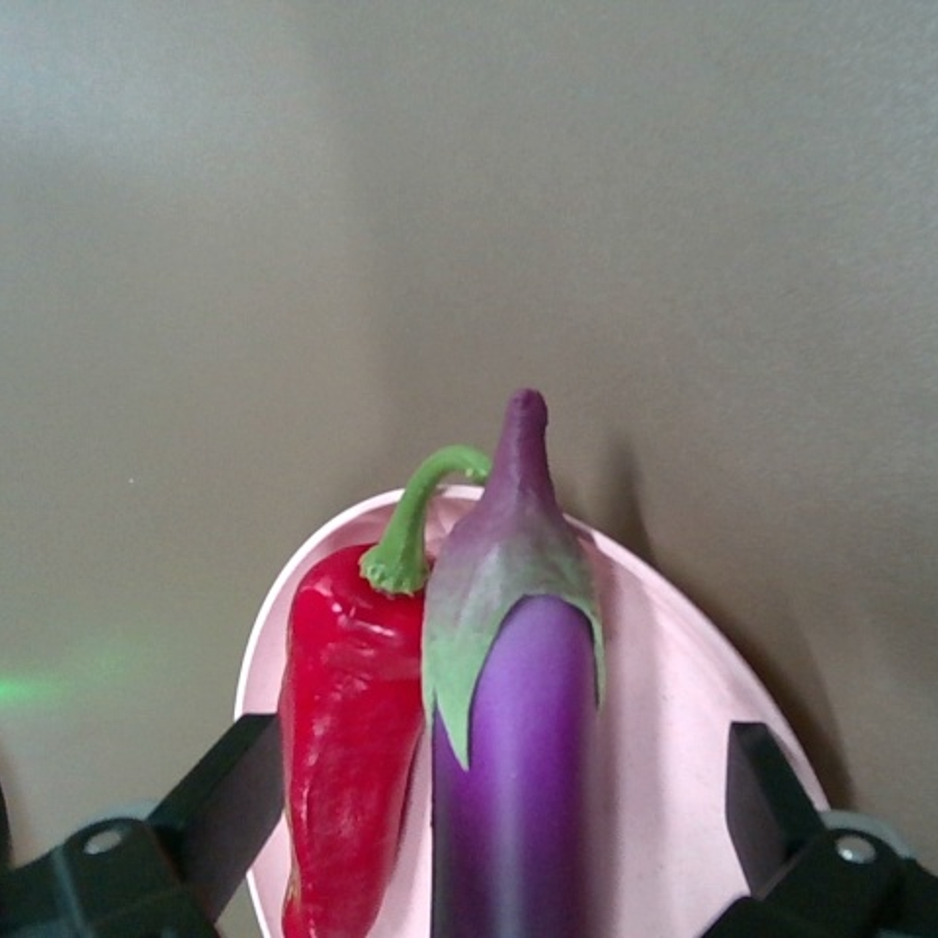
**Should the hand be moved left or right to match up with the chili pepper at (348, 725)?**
left

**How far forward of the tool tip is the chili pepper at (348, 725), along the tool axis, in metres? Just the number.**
0.037

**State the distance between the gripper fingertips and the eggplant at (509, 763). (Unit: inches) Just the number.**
0.9

